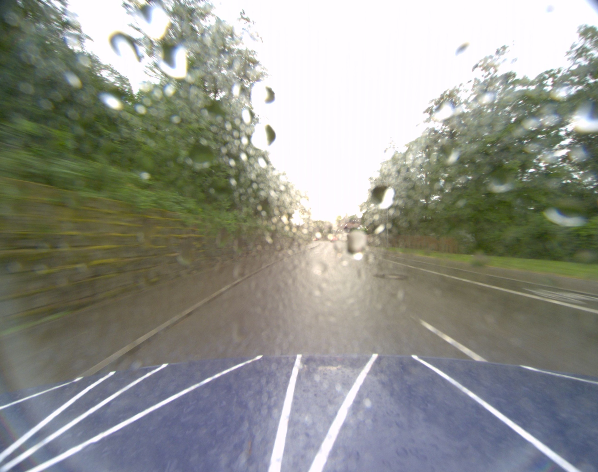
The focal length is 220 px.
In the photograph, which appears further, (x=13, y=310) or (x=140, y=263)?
(x=140, y=263)

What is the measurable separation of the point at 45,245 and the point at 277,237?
21.5 metres

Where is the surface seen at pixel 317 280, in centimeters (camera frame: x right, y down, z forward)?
(76, 186, 935)

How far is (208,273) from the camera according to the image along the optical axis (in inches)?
410

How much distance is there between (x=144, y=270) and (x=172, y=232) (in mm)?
2490

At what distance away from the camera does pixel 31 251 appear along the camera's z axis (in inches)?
169

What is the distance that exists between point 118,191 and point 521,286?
14.0 meters

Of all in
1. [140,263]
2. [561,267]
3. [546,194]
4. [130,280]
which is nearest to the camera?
[130,280]

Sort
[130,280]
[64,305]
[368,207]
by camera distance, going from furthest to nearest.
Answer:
1. [368,207]
2. [130,280]
3. [64,305]

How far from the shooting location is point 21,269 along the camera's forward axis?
13.2 ft

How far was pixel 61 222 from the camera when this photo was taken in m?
5.13

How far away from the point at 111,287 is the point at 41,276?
1.45m

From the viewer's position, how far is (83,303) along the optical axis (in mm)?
4882

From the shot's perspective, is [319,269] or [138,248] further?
[319,269]

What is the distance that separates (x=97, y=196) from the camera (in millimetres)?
6863

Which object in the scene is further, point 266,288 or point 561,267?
point 561,267

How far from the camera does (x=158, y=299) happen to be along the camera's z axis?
20.0ft

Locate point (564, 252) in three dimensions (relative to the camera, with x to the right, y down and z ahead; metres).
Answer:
(14.38, 0.92, 12.02)

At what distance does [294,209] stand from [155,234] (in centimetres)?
5339

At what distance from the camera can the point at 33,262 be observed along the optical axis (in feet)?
13.9

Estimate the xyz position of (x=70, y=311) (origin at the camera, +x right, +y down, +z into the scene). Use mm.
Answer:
(-4731, 1562, 4623)

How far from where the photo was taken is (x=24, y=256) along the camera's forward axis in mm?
4247

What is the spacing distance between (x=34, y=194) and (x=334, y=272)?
10.5 metres
